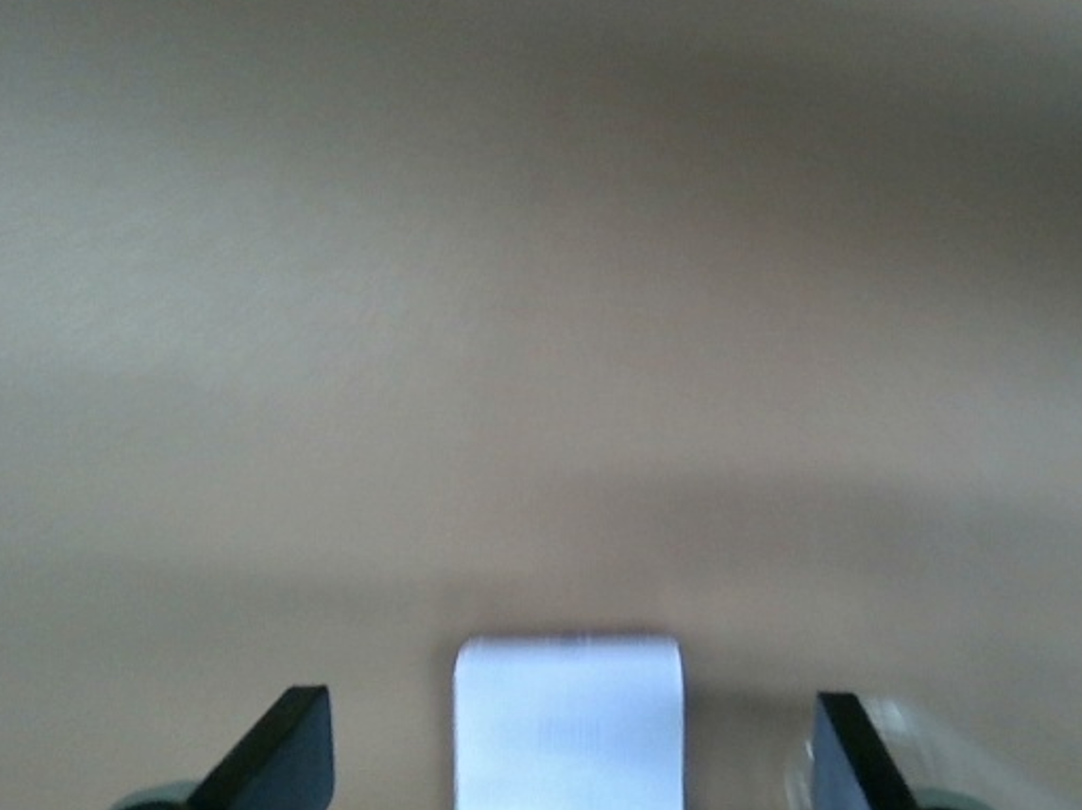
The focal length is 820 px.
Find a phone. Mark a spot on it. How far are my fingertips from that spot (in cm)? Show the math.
Where the fingertips would meet: pixel (581, 711), depth ≈ 16.4 cm
Phone: pixel (569, 770), depth ≈ 26.6 cm
Ahead = object depth - fingertip depth = 26.6 - 16.4 = 10.2 cm
Right of the fingertips ≈ -1.1 cm
Down from the fingertips ≈ 5.7 cm
Total distance = √(ahead² + right² + down²) = √(10.2² + (-1.1)² + 5.7²) = 11.7 cm
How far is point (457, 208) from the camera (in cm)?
27.5
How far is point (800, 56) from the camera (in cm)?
28.4
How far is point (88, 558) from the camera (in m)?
0.267
